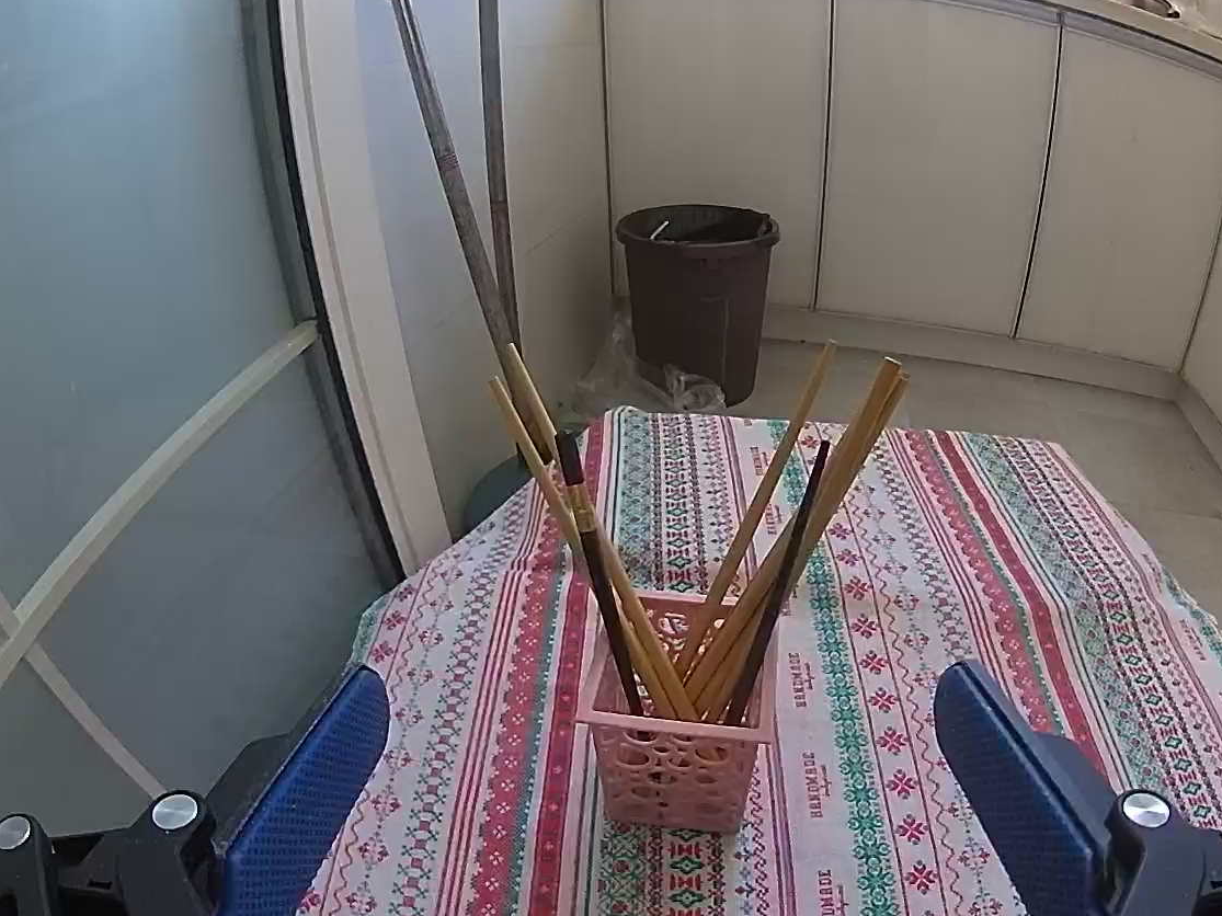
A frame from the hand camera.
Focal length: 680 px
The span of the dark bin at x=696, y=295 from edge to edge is 22 cm.
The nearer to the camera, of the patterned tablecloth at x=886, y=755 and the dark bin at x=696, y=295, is the patterned tablecloth.
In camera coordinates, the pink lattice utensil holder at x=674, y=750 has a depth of 26 cm.
